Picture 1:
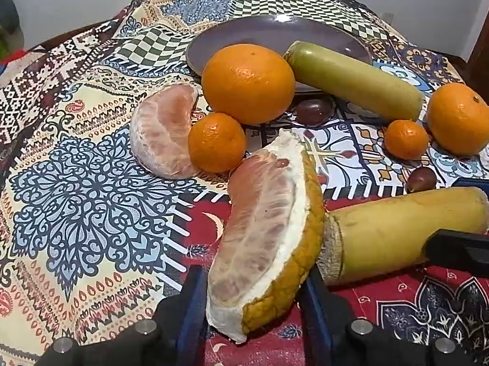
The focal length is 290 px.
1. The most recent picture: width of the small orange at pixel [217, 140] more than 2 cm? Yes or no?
Yes
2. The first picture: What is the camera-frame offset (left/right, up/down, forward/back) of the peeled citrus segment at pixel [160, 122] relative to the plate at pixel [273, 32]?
8.6 cm to the left, 15.3 cm down and 12.5 cm back
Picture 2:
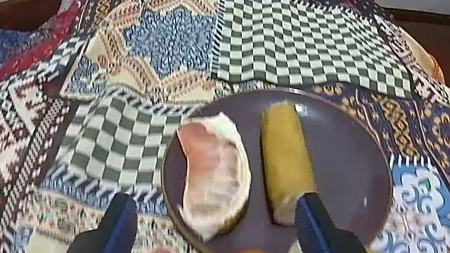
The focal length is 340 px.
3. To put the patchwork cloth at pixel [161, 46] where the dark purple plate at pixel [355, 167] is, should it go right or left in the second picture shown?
Right
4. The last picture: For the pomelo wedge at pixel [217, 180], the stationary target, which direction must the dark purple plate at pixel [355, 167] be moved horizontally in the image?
Left
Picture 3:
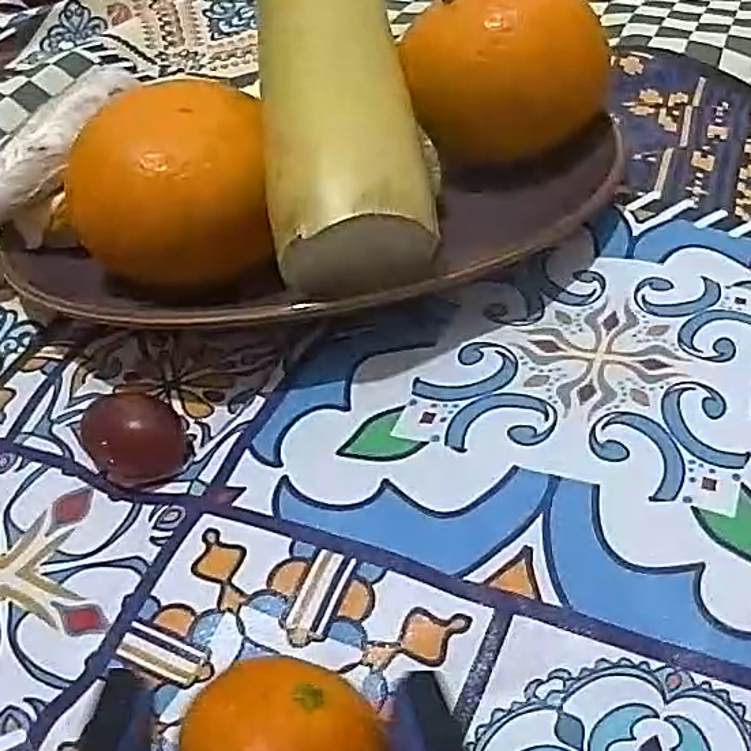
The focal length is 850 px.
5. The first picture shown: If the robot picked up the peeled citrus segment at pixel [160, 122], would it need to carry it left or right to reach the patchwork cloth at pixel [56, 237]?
Left
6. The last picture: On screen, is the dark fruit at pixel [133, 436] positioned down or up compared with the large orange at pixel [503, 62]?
Down
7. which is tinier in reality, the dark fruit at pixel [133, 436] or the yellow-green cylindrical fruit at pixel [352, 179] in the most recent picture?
The dark fruit
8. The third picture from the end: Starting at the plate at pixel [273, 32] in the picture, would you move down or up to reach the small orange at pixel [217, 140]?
Down
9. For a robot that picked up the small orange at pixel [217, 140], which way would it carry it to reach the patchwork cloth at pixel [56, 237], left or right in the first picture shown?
Left
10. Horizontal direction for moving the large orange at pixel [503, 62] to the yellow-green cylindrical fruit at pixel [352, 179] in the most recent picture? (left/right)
Left
